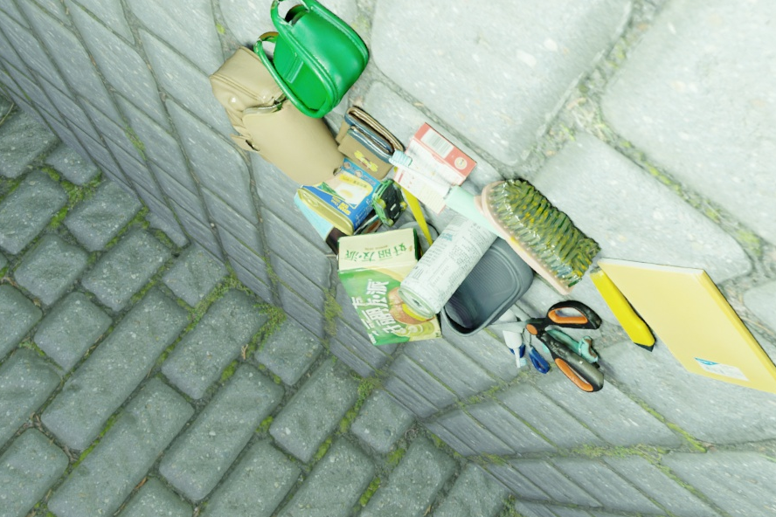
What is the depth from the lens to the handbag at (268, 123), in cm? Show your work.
Edges: (218, 69), (329, 179)
Actual size across the view ≈ 21.2 cm
Size in the image = sqrt((329 - 218)^2 + (179 - 69)^2) = 156 px
Focal length ≈ 800 px
Depth = focal length * actual size / size in the image = 800 * 21.2 / 156 = 108.7 cm
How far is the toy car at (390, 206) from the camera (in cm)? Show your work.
Edges: (388, 179), (388, 226)
Actual size across the view ≈ 6.7 cm
Size in the image = 226 - 179 = 47 px
Depth = focal length * actual size / size in the image = 800 * 6.7 / 47 = 114.0 cm
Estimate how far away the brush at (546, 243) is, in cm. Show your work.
Edges: (487, 185), (584, 274)
Actual size across the view ≈ 14.5 cm
Size in the image = sqrt((584 - 487)^2 + (274 - 185)^2) = 132 px
Depth = focal length * actual size / size in the image = 800 * 14.5 / 132 = 87.9 cm
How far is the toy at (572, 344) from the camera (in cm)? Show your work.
Edges: (548, 326), (598, 361)
Actual size across the view ≈ 8.8 cm
Size in the image = sqrt((598 - 548)^2 + (361 - 326)^2) = 61 px
Depth = focal length * actual size / size in the image = 800 * 8.8 / 61 = 115.4 cm
